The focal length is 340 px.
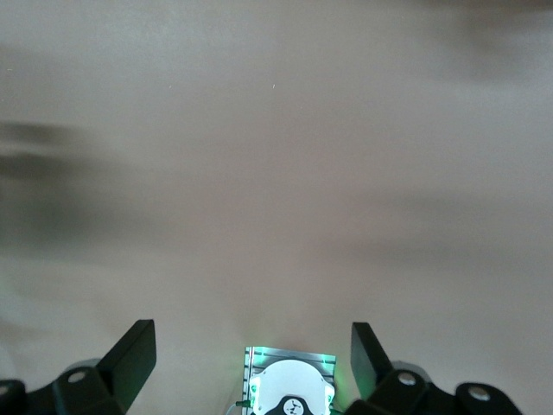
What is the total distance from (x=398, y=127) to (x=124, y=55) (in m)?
0.47

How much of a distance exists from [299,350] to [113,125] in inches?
22.49

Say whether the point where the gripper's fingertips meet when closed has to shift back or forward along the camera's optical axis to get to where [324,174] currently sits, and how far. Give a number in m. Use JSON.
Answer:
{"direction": "forward", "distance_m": 0.420}

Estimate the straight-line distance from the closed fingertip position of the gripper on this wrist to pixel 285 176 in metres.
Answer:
0.44

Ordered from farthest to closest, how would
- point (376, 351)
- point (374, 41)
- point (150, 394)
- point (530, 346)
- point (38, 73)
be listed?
1. point (150, 394)
2. point (530, 346)
3. point (38, 73)
4. point (374, 41)
5. point (376, 351)

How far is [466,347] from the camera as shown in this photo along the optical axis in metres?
0.68

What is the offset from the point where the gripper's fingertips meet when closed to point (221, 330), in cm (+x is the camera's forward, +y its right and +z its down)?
(54.2, -11.0, 19.8)

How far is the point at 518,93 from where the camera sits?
0.52m

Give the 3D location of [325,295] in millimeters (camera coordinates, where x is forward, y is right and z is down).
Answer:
(662, 92, 171)

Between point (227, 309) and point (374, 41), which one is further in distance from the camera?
point (227, 309)

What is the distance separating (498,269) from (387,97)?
1.257 feet

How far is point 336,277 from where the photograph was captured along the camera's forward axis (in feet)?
2.12

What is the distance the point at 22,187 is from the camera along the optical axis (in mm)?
632

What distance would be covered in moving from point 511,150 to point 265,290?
1.645ft

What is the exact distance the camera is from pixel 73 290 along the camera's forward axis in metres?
0.70

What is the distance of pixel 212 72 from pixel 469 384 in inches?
21.54

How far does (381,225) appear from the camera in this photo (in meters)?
0.61

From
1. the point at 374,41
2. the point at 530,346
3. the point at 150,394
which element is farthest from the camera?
the point at 150,394

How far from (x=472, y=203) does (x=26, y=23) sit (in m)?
0.80

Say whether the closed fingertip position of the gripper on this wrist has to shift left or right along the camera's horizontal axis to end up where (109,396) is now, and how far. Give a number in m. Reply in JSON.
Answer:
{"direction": "left", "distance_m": 0.043}

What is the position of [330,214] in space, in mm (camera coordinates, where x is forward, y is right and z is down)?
(607, 94, 11)

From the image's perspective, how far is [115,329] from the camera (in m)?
0.72

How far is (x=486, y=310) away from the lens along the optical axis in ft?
2.12

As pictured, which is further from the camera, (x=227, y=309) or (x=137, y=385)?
(x=227, y=309)

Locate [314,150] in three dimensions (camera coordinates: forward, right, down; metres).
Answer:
(0.573, 0.060, -0.099)

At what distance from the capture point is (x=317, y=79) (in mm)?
535

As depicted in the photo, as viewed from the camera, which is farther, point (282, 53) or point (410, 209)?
point (410, 209)
